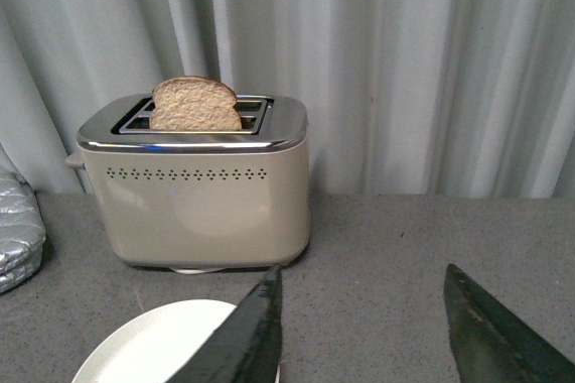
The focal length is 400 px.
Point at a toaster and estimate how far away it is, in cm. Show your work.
Location: (191, 200)
Edge pixels: (92, 183), (307, 183)
Span in the image = 307 − 92 = 215 px
True span ≈ 23.8 cm
Depth = focal length × true span ÷ span in the image = 400 × 23.8 ÷ 215 = 44.3 cm
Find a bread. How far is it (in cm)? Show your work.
Location: (191, 103)
Edge pixels: (155, 103), (235, 103)
Span in the image = 235 − 155 = 80 px
True span ≈ 8.9 cm
Depth = focal length × true span ÷ span in the image = 400 × 8.9 ÷ 80 = 44.5 cm
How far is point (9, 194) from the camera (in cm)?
57.3
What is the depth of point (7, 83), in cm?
56.3
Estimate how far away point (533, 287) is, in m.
0.49
